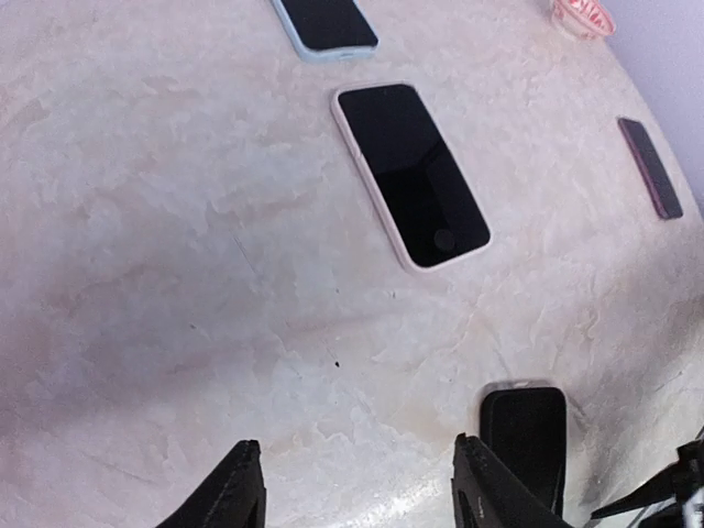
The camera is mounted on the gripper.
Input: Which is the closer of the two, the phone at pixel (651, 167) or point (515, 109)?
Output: point (515, 109)
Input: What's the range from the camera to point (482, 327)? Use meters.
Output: 0.260 m
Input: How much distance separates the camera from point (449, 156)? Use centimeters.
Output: 27.8 cm
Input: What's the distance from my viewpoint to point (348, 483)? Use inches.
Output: 8.2 in
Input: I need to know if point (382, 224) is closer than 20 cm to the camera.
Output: nope
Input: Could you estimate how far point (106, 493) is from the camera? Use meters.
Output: 0.166 m
